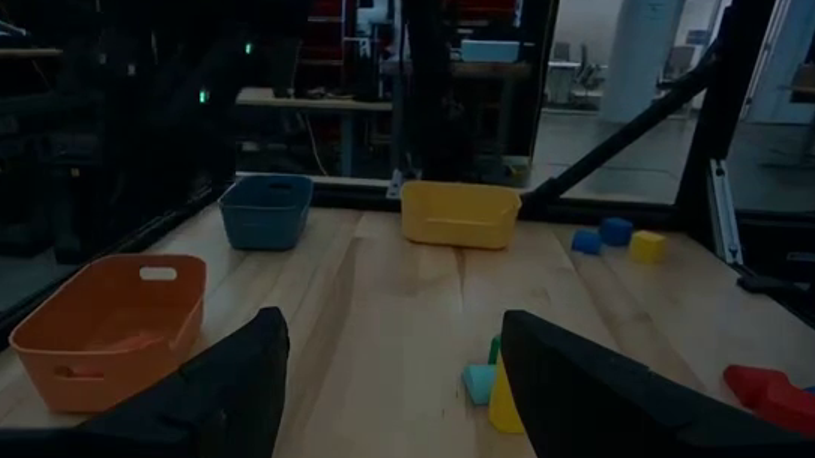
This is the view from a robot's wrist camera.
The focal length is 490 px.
Aiming the tool tip at the orange bin near column 107, row 337 without moving forward requires 226 millimetres to the left and 154 millimetres down.
To be level with the orange bin near column 107, row 337, the gripper must still advance 265 millimetres.
